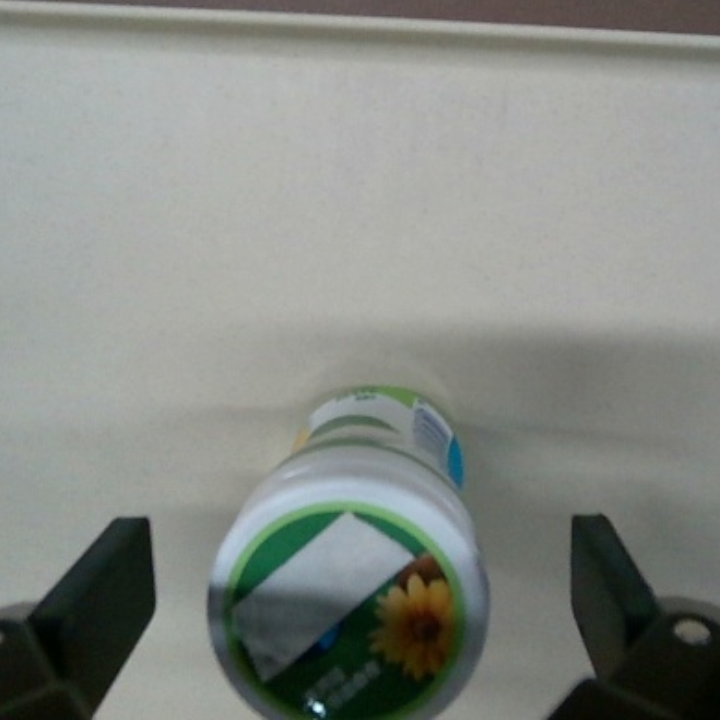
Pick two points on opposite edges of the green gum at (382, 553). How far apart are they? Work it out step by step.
Real size ≈ 5.0 cm
Endpoints: (215, 553), (480, 553)
Size in the image = 480 - 215 = 265 px
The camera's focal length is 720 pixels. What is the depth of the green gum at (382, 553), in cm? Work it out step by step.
Depth = focal length · real size / size in the image = 720 · 5.0 / 265 = 13.6 cm
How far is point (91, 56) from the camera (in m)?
0.21
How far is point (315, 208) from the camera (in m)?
0.21
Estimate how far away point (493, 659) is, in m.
0.22
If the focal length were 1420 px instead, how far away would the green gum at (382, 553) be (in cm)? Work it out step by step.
Depth = focal length · real size / size in the image = 1420 · 5.0 / 265 = 26.8 cm
